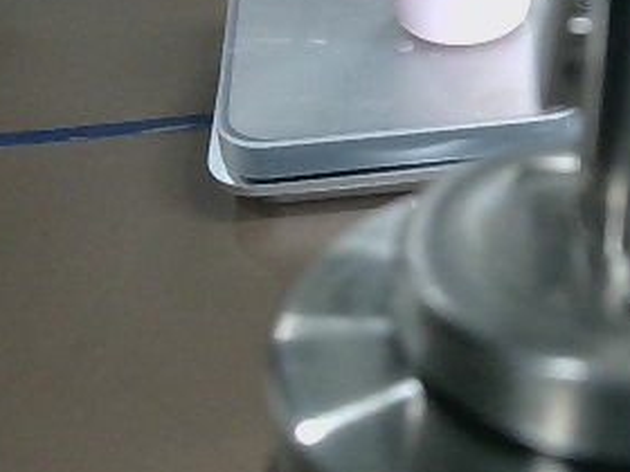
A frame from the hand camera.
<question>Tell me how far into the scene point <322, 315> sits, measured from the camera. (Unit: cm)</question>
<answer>18.8 centimetres</answer>
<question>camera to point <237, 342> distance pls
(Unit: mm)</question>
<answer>372 millimetres</answer>
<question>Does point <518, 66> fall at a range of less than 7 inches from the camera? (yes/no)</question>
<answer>no</answer>
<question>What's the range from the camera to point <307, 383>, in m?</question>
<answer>0.172 metres</answer>
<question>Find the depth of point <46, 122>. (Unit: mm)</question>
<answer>491 millimetres</answer>
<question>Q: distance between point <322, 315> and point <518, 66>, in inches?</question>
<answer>9.8 inches</answer>
